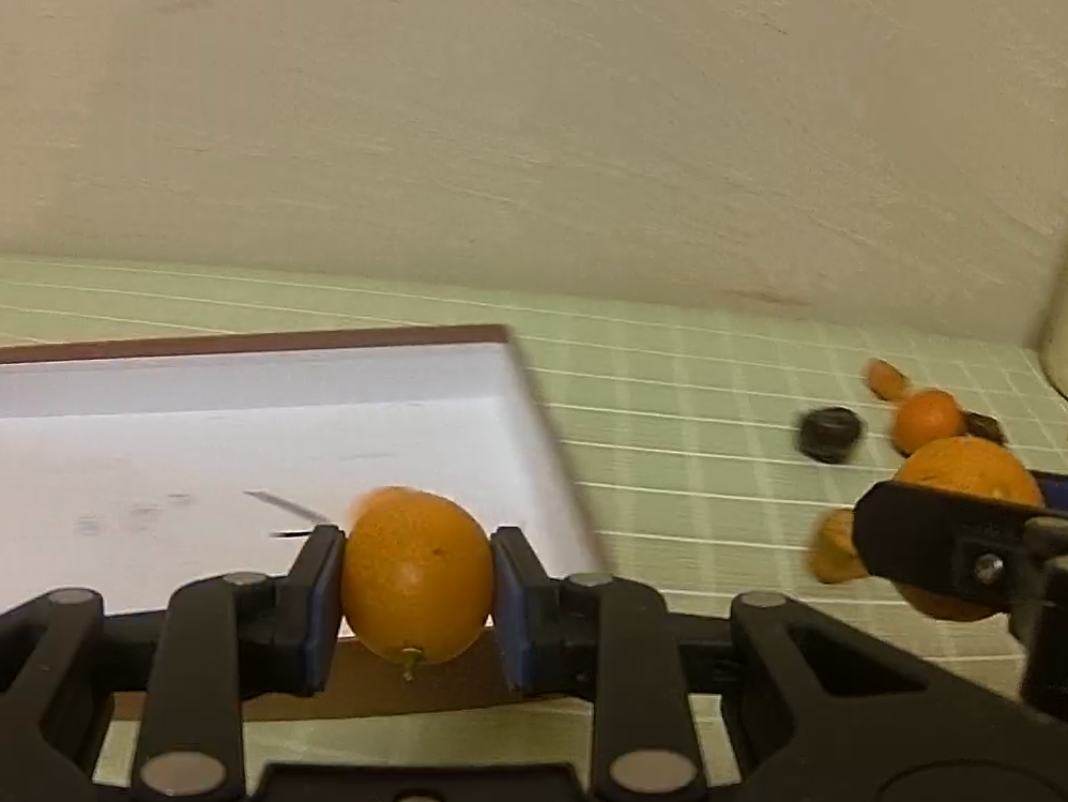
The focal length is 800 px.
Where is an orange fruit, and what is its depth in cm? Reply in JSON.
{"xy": [418, 564], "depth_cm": 12.9}
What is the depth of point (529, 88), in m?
0.507
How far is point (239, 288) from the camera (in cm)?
54.2
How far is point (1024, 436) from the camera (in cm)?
39.4
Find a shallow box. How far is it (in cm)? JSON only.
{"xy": [146, 468], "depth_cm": 37.3}
